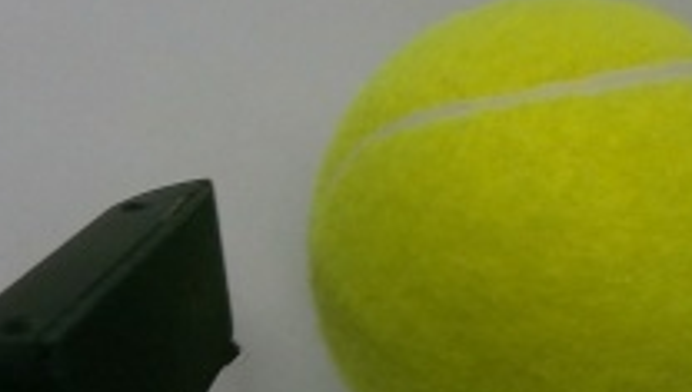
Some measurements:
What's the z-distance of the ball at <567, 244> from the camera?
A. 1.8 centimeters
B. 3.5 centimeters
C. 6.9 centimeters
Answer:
C.
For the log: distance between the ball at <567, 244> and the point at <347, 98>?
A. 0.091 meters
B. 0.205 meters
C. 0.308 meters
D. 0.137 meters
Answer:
A.
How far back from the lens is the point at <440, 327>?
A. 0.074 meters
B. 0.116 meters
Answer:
A.
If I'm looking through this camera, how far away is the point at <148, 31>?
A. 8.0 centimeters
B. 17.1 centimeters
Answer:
B.
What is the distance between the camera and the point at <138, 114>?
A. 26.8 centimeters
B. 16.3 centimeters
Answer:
B.
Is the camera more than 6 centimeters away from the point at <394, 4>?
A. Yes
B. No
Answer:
A.
